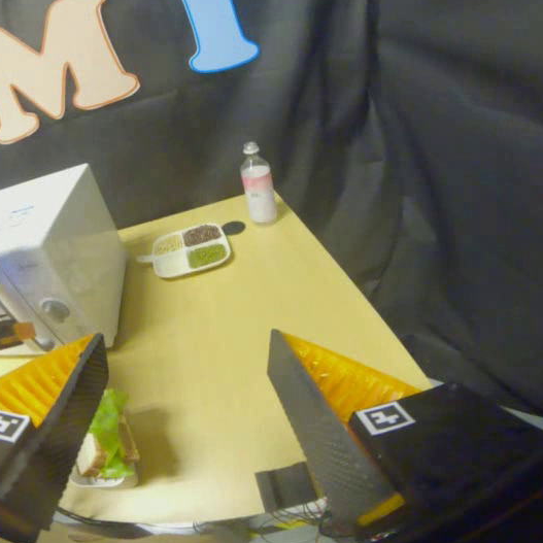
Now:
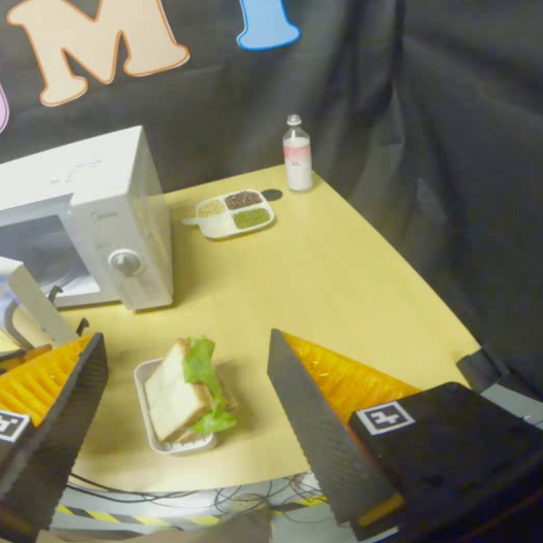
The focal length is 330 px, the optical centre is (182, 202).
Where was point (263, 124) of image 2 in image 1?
[224, 151]
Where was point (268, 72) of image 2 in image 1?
[226, 95]
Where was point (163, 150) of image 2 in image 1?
[116, 185]
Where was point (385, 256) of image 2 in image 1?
[349, 297]
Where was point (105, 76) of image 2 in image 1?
[55, 111]
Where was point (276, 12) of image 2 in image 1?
[231, 29]
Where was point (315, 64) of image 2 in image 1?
[278, 82]
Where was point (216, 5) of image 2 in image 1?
[166, 27]
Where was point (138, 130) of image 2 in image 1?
[83, 168]
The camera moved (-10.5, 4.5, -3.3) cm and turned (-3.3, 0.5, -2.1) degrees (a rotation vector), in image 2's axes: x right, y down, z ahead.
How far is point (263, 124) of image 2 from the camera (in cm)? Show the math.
In image 1: (224, 151)
Lens distortion: too large to triangulate
Estimated depth ≈ 80.2 cm
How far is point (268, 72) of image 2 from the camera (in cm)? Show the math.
In image 1: (226, 95)
Lens distortion: too large to triangulate
Estimated depth ≈ 72.5 cm
